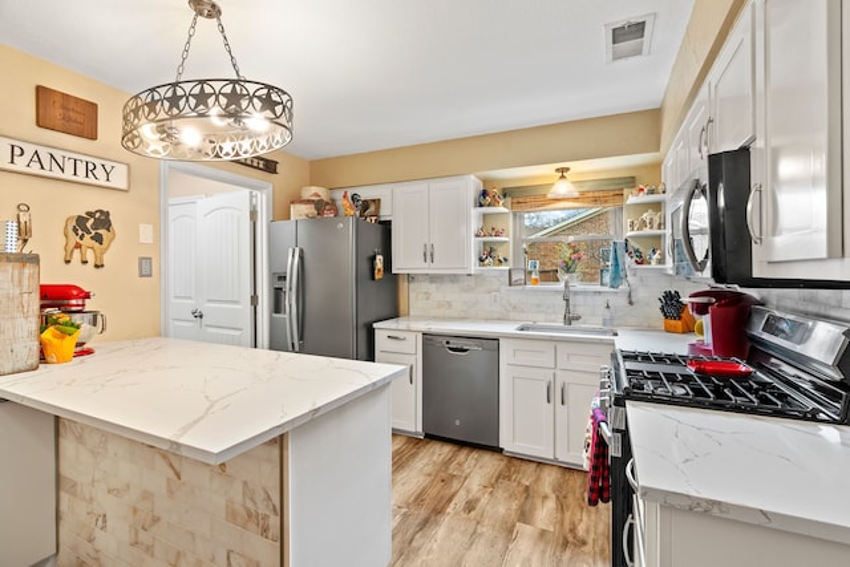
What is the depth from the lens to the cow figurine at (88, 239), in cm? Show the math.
Opposite edges: (97, 209), (97, 268)
Real size parallel to the image plane ≈ 34.1 cm
Apparent size = 268 - 209 = 59 px
Focal length ≈ 410 px
Distance = focal length × real size / apparent size = 410 × 34.1 / 59 = 237.0 cm
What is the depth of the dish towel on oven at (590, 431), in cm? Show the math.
Opposite edges: (596, 391), (583, 470)
Real size parallel to the image plane ≈ 33.1 cm
Apparent size = √((596 - 583)² + (470 - 391)²) = 80 px
Distance = focal length × real size / apparent size = 410 × 33.1 / 80 = 169.6 cm
